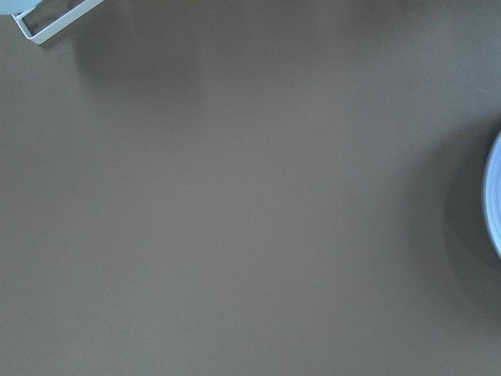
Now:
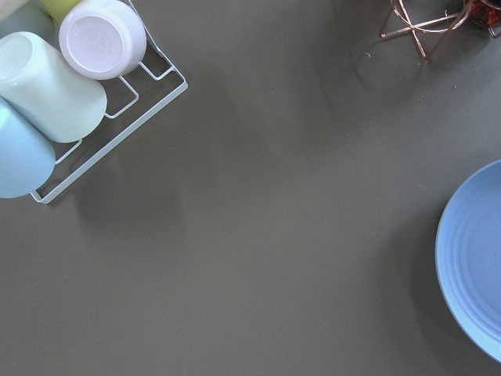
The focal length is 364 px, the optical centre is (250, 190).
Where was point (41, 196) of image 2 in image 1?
[32, 32]
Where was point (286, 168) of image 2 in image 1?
[333, 44]
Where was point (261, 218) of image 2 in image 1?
[293, 100]
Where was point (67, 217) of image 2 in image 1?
[63, 65]
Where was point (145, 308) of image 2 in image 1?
[148, 182]
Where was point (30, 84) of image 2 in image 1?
out of view
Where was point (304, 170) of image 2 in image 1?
[354, 51]
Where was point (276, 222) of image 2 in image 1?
[311, 107]
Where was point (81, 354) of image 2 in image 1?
[72, 222]
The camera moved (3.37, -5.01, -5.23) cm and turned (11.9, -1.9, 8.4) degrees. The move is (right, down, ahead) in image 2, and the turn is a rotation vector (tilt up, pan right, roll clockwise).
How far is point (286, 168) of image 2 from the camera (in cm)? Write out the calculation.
Same point in image 1: (333, 44)
Lens distortion: small
Corrected for the turn = (333, 44) rotated by (-11.9, 1.9, -8.4) degrees = (325, 115)
Shift in y = 115 - 168 = -53 px
Pixels from centre = 115 - 190 = -75 px
Depth = (focal length * move down - pixels from centre * move ahead) / shift = (364 * (-5.01) - (-75) * (-5.23)) / (-53) = (-1823.64 - 392.25) / (-53) = -2215.89 / (-53) = 41.8 cm
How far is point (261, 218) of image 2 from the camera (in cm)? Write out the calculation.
Same point in image 1: (293, 100)
Lens distortion: small
Corrected for the turn = (293, 100) rotated by (-11.9, 1.9, -8.4) degrees = (296, 171)
Shift in y = 171 - 218 = -47 px
Pixels from centre = 171 - 190 = -19 px
Depth = (focal length * move down - pixels from centre * move ahead) / shift = (364 * (-5.01) - (-19) * (-5.23)) / (-47) = (-1823.64 - 99.37) / (-47) = -1923.01 / (-47) = 40.9 cm
